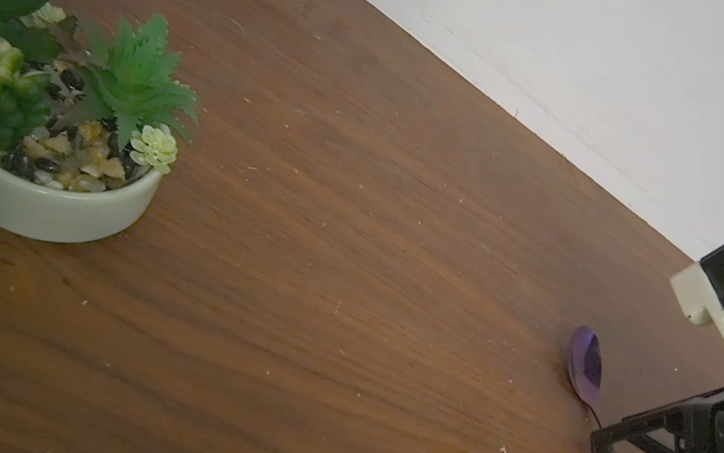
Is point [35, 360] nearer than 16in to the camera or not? Yes.
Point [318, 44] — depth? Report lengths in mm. 487
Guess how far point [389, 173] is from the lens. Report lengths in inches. 17.0
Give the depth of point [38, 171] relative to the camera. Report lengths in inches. 9.4
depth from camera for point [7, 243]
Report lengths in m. 0.263
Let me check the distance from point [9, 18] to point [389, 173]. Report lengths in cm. 25.9
